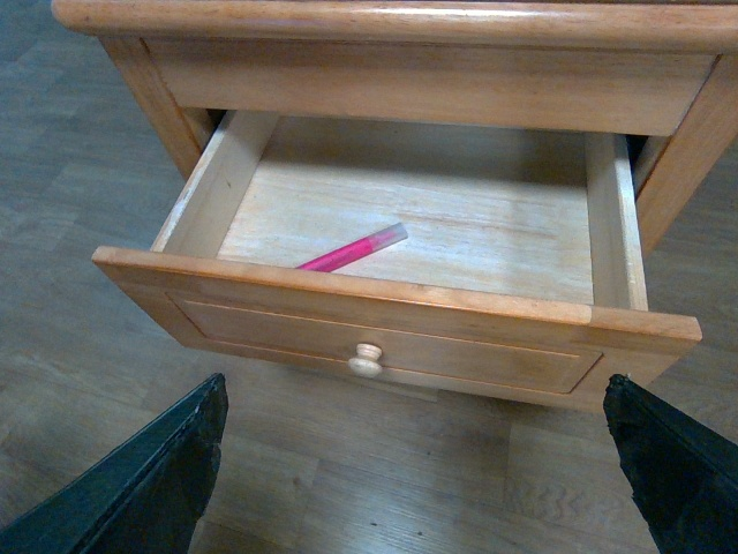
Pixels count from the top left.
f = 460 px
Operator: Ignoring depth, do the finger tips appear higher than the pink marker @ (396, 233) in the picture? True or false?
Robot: False.
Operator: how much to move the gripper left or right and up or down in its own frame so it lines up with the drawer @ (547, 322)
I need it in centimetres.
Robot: The sideways and vertical offset from the gripper's axis to the drawer @ (547, 322) is 8.9 cm to the right and 7.5 cm down.
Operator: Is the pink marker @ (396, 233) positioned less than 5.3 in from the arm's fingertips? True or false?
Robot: false
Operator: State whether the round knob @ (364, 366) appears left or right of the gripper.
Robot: My answer: left.
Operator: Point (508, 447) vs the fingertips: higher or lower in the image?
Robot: Point (508, 447) is lower in the image.
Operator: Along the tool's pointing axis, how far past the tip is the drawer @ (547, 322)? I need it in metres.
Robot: The drawer @ (547, 322): 0.131 m.
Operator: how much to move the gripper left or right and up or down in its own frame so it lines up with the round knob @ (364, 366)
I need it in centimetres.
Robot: Move 1.2 cm to the left and 13.7 cm down.
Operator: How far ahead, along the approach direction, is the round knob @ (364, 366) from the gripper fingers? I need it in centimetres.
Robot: 16.8 cm.
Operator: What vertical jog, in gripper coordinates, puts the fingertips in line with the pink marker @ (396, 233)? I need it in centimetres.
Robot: It's 9.9 cm down.
